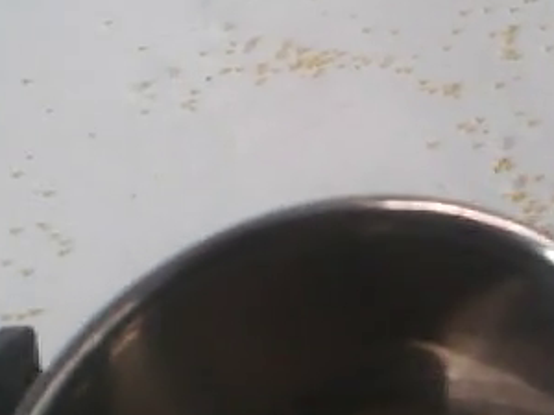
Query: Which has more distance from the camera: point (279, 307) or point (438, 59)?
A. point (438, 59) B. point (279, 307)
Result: A.
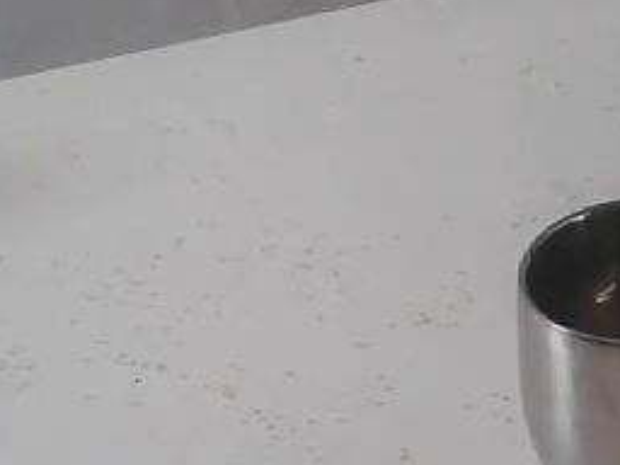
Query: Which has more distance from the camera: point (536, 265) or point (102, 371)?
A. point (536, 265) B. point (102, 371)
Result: B.
